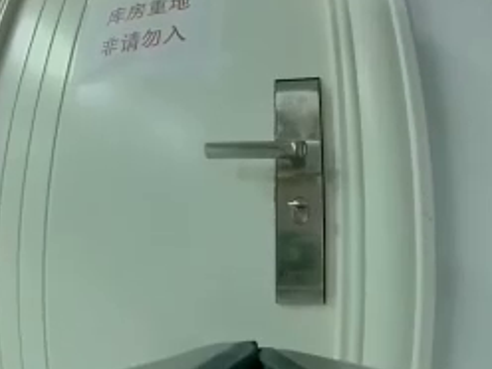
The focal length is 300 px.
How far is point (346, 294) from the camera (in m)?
0.380
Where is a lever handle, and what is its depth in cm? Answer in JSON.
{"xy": [250, 149], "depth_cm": 38.3}
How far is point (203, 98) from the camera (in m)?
0.478
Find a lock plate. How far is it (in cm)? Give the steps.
Position in the image: (298, 191)
Edges: (298, 78), (301, 304)
Size in the image = sqrt((301 - 298)^2 + (304 - 78)^2) = 226 px
True size ≈ 34.4 cm
Distance from the camera = focal length * true size / size in the image = 300 * 34.4 / 226 = 45.7 cm
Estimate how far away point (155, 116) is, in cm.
48.6
